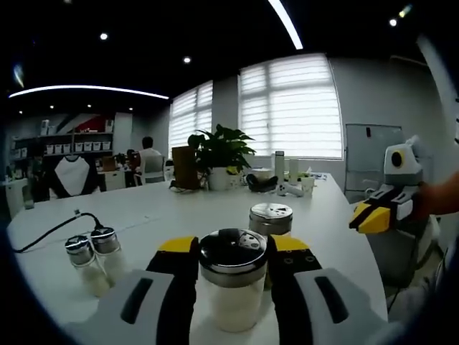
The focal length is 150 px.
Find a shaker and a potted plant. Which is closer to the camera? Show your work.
Shaker: at (233, 253), depth ≈ 9.3 cm
Potted plant: at (220, 150), depth ≈ 80.5 cm
Depths: 9.3 < 80.5
Closer to the camera: shaker
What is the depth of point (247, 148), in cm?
80.6
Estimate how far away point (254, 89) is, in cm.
240.3
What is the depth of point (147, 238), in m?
0.284
